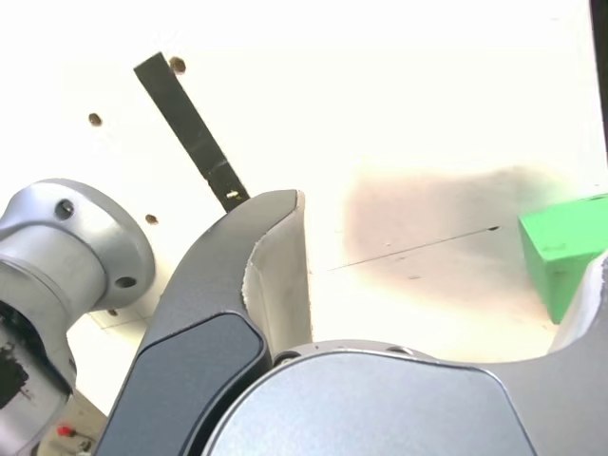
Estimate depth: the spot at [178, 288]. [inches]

About 3.2 inches from the camera.

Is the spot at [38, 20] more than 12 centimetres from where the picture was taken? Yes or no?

Yes

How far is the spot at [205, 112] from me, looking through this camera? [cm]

Estimated at 19.3 centimetres.

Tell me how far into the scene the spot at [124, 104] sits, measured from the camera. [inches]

Looks like 7.9 inches.

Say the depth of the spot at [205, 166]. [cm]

21.1 centimetres from the camera.

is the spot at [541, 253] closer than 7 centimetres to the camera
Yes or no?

No

